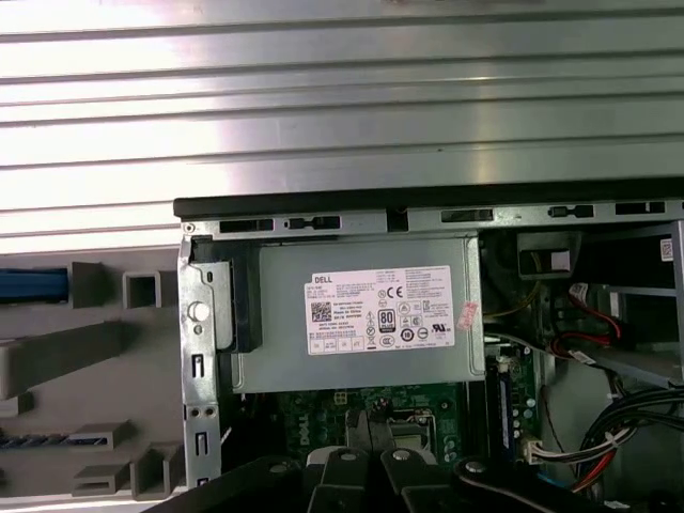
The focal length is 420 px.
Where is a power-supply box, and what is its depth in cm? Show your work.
Pixel: (363, 320)
Endpoints: (260, 318), (477, 308)
Apparent span = √((477 - 260)² + (318 - 308)²) = 217 px
Actual span ≈ 11.4 cm
Depth = focal length · actual span / apparent span = 420 · 11.4 / 217 = 22.1 cm
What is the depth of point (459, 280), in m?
0.223
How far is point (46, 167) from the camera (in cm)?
37.6
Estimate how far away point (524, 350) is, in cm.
35.9
